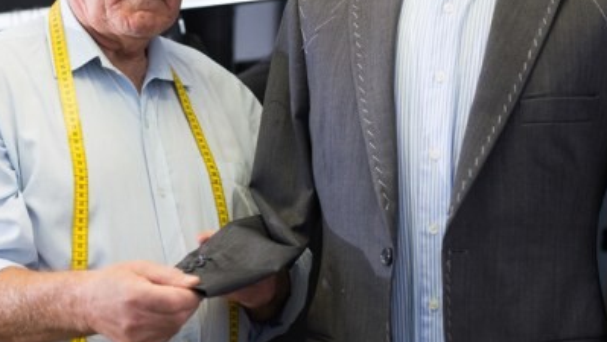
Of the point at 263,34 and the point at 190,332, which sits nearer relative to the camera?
the point at 190,332

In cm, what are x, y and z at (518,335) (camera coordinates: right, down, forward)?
(29, 22, 207)

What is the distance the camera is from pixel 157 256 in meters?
2.28

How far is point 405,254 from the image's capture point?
7.07ft

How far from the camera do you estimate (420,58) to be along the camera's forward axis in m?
2.18

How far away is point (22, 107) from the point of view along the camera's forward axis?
88.8 inches

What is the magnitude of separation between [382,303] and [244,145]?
48 cm

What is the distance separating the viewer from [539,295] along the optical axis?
207cm

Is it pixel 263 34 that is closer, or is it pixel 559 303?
pixel 559 303

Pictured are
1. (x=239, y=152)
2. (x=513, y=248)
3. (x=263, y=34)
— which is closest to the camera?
(x=513, y=248)

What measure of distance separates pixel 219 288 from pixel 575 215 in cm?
50

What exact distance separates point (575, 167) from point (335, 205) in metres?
0.36

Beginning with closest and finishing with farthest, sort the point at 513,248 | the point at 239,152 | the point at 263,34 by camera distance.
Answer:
the point at 513,248 → the point at 239,152 → the point at 263,34

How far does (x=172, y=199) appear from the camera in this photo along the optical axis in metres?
2.32

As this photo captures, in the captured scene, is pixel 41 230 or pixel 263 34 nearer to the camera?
pixel 41 230

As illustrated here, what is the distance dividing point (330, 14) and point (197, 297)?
20.8 inches

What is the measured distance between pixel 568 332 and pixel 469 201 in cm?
22

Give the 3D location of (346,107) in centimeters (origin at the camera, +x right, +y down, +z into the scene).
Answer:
(6, -9, 220)

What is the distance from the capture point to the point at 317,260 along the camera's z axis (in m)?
2.41

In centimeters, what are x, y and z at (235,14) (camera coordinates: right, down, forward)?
(-17, -39, 371)

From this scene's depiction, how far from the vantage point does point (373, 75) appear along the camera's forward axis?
2.17 metres

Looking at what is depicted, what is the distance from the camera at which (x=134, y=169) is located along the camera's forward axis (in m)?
2.30

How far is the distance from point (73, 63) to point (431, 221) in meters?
0.62
